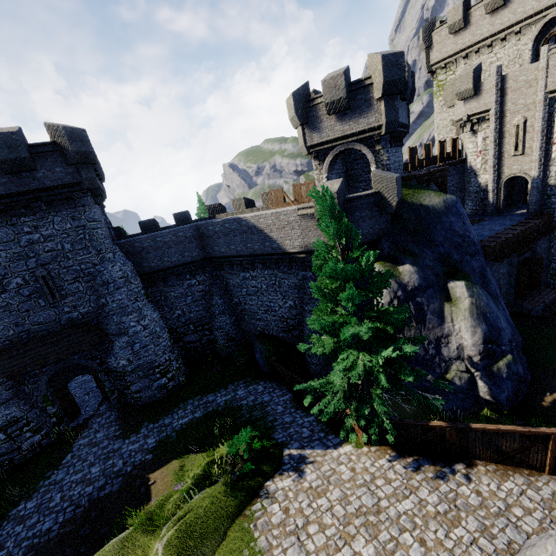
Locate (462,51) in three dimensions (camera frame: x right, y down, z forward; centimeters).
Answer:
(1704, -2089, 2566)

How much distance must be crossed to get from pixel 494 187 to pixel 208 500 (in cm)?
2917

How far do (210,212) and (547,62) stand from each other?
26000mm

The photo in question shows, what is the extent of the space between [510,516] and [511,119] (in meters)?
25.8

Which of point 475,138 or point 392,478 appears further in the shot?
point 475,138

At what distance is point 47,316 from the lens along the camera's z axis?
16.5 meters

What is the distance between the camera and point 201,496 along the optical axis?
924 cm

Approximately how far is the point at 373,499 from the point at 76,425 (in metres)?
18.8

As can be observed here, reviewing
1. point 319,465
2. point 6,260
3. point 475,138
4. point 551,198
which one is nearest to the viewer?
point 319,465

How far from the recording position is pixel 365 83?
15.3 m

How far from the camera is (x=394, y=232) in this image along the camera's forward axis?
1548cm

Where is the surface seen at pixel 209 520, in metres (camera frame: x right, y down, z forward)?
(-2.12, 7.56, 8.66)

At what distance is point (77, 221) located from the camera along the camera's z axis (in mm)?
16328

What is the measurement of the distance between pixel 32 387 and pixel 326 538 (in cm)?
1844

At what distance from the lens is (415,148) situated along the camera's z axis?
2398cm

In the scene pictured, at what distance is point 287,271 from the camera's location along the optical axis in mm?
18312

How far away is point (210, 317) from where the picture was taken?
22781mm

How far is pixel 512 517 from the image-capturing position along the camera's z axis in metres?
8.33

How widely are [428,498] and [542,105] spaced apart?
25573 millimetres

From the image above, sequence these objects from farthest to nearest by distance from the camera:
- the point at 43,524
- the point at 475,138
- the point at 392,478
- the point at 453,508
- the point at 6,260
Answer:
the point at 475,138 → the point at 6,260 → the point at 43,524 → the point at 392,478 → the point at 453,508

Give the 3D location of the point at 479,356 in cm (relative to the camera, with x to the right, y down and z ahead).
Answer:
(990, 385, 1362)

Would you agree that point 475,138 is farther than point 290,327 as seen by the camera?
Yes

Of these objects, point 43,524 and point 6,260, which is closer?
point 43,524
